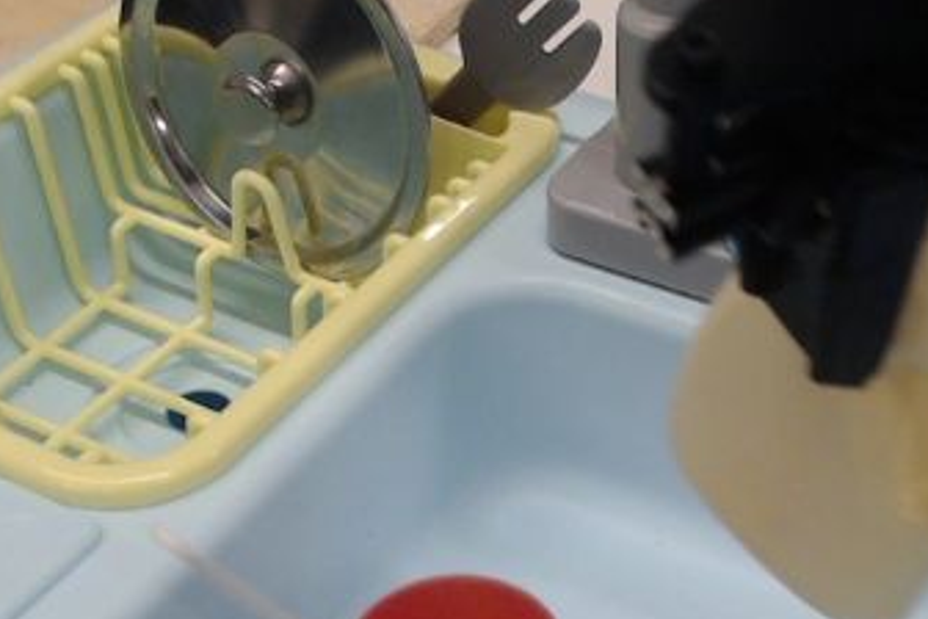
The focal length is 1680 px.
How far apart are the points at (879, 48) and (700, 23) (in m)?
0.021
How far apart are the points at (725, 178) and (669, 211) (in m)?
0.008
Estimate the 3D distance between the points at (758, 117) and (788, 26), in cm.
1.8
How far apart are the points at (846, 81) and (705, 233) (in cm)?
2.7
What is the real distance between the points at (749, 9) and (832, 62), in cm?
1.3
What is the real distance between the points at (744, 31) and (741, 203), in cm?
2.3
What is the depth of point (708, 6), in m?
0.202
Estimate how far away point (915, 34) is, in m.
0.199
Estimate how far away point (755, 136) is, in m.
0.215
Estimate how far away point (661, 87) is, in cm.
19.5
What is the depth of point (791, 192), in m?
0.218
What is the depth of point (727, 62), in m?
0.197
